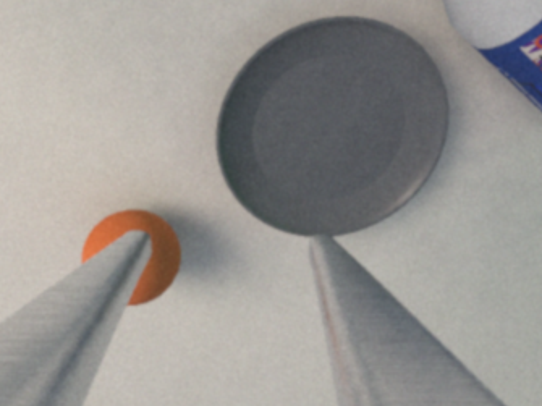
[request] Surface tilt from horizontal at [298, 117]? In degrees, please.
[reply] 0
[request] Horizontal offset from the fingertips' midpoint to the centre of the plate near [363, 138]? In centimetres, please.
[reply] 6.4
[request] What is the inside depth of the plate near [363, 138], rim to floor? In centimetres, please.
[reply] 1.1
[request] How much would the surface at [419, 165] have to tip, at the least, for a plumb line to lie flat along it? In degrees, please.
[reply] 57
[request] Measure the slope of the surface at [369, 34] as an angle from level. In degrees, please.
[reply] 32
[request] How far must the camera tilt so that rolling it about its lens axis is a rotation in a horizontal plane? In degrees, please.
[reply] 31
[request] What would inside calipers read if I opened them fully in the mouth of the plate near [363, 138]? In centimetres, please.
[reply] 12.9
